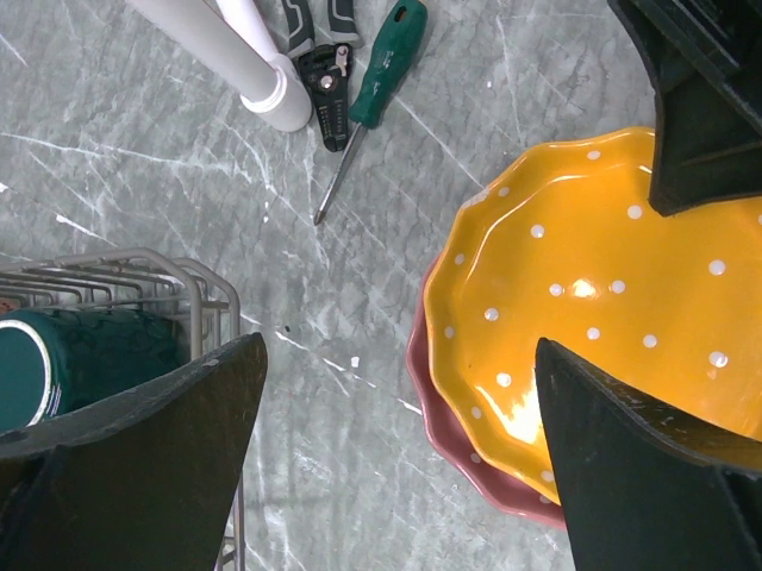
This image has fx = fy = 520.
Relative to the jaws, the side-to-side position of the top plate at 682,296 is 144 mm to the right.
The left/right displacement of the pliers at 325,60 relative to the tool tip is 63 mm to the left.
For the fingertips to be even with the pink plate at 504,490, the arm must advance 13 mm.
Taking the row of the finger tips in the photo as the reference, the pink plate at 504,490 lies below it.
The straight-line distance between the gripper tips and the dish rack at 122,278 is 335 mm.
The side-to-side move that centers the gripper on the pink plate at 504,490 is 53 mm to the right.
